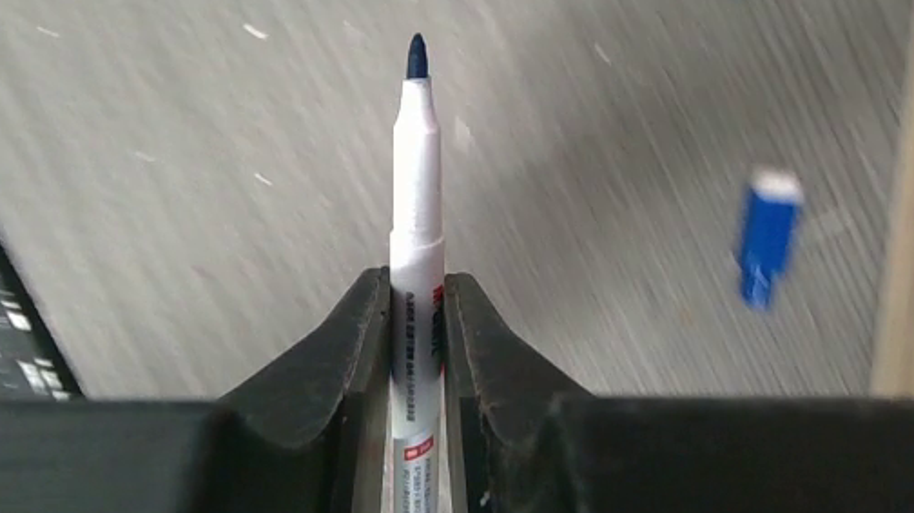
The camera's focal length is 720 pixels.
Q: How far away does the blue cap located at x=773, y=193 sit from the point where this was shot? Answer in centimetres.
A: 20.7 centimetres
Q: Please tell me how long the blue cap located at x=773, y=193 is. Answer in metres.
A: 0.041 metres
